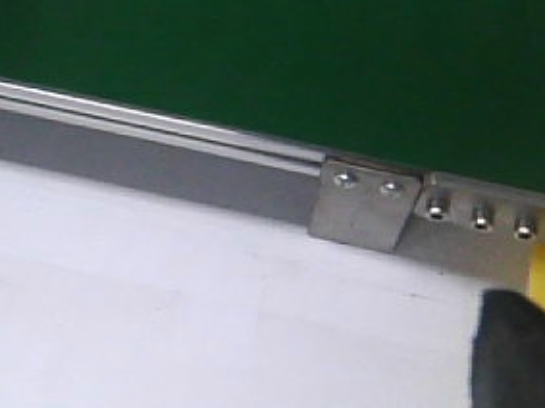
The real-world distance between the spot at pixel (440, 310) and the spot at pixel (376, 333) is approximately twenty-six millimetres.
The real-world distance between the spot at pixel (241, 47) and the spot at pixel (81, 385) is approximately one hundred thirty-eight millimetres.
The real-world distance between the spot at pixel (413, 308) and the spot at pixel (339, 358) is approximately thirty-five millimetres.
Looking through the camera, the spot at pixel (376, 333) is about three hundred sixty-seven millimetres away.
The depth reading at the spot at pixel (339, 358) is three hundred sixty-two millimetres.
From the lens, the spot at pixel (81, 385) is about three hundred fifty-three millimetres away.
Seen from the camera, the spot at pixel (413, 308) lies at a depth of three hundred seventy-two millimetres.
